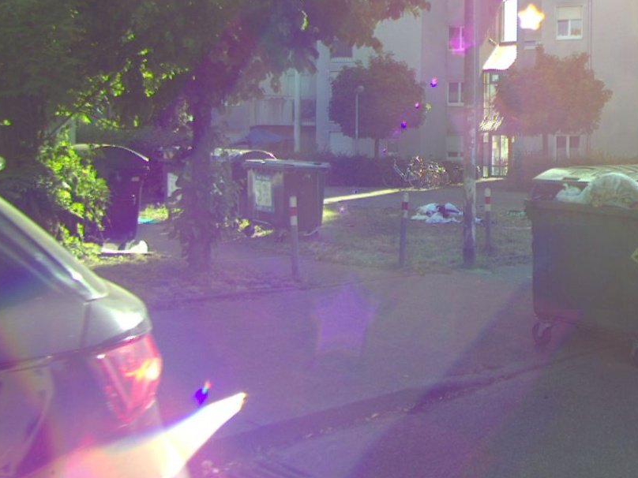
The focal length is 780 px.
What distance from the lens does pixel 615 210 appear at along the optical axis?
5828 mm

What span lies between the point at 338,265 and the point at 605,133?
26.1 m

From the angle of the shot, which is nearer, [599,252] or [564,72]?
[599,252]

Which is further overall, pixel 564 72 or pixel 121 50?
pixel 564 72

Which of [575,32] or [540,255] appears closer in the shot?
[540,255]

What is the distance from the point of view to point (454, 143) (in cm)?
3952

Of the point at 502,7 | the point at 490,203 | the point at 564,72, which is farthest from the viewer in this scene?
the point at 502,7

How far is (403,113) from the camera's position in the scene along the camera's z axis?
98.5 ft

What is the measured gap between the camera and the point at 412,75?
30.6m

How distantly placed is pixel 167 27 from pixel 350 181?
2221cm

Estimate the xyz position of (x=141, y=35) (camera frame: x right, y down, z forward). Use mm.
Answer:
(-1671, -1864, 7395)

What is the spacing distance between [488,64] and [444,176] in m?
10.9

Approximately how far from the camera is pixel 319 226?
574 inches

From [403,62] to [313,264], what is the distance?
22.2 meters

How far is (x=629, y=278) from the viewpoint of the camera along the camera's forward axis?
5.81m

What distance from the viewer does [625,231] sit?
19.0ft

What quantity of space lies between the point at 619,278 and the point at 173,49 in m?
4.44

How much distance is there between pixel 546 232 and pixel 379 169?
23.3 metres

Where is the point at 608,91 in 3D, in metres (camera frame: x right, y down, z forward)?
(10.44, -5.07, 27.29)

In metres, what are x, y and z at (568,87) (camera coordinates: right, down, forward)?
(8.81, -5.11, 26.71)

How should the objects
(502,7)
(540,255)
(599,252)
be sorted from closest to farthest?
(599,252)
(540,255)
(502,7)

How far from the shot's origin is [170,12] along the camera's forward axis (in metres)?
8.20

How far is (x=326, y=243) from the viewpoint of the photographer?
12.7 meters
